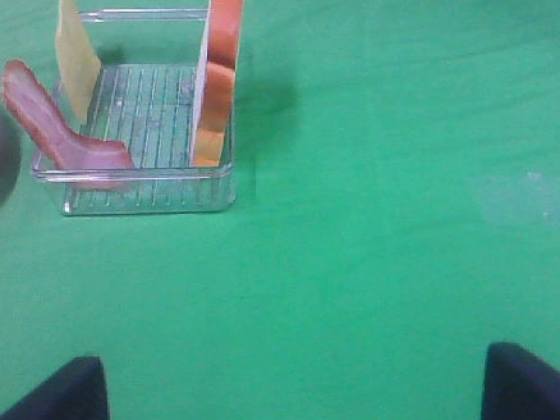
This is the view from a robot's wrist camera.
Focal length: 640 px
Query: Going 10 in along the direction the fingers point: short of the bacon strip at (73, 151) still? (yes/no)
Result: Yes.
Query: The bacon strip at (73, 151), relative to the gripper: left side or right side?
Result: Easy: left.
